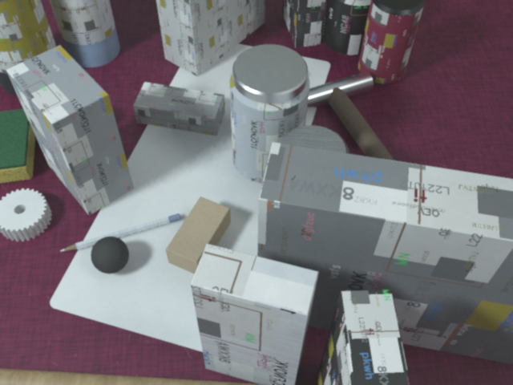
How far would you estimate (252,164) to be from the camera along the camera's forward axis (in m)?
0.663

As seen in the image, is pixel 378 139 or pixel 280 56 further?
pixel 378 139

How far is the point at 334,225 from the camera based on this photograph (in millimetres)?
432

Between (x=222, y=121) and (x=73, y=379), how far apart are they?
14.64 inches

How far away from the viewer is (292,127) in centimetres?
61.9

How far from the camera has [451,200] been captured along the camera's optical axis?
1.392ft

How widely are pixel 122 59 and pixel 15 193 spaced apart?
0.886 feet

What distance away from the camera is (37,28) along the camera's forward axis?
718 millimetres

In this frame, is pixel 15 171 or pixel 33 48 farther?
pixel 33 48

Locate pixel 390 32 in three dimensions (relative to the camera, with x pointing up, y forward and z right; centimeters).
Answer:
(20.3, 72.4, 17.0)

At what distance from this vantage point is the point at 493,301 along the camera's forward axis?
0.476m

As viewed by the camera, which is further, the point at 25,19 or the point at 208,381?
the point at 25,19

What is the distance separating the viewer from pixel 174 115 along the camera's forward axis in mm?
723

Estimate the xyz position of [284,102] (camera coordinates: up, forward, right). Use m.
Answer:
(0.093, 0.587, 0.028)

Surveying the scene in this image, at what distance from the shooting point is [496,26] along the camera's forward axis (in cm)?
87.9

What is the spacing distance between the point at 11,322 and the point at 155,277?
0.151 meters

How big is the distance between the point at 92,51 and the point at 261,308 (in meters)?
0.526
